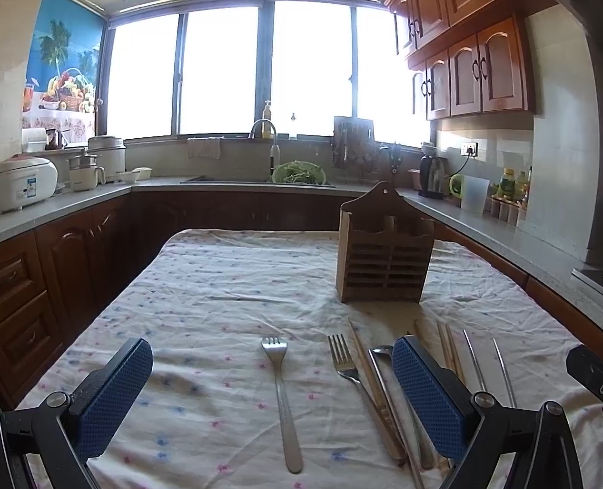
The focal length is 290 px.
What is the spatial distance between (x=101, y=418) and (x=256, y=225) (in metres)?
1.395

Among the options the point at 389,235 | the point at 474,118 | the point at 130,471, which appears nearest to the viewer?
the point at 130,471

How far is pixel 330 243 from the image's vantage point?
0.704 meters

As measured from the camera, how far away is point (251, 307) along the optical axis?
410mm

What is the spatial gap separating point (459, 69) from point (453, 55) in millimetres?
99

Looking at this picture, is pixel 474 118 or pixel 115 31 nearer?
pixel 474 118

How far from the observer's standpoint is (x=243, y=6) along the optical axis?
1656 millimetres

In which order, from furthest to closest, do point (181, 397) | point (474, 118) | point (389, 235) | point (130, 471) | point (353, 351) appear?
1. point (474, 118)
2. point (389, 235)
3. point (353, 351)
4. point (181, 397)
5. point (130, 471)

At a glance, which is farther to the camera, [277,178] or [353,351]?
[277,178]

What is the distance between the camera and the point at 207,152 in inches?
71.22

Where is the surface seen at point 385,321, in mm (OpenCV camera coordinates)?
(123, 108, 402)

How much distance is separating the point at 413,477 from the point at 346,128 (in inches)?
69.23

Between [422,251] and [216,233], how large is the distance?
486mm

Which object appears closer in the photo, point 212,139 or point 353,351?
point 353,351

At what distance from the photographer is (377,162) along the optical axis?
174.4 cm

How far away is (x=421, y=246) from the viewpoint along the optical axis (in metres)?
0.432

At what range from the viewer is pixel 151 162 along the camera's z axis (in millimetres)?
1823

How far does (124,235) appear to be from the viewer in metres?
1.323

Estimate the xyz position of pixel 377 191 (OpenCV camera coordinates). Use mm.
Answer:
(126, -88, 469)

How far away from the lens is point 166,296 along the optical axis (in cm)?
41.5

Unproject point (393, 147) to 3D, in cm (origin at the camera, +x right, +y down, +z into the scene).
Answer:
(58.5, -60.8, 171.5)

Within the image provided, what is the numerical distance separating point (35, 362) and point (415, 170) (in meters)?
2.152

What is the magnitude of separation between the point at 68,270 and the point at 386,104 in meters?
2.212
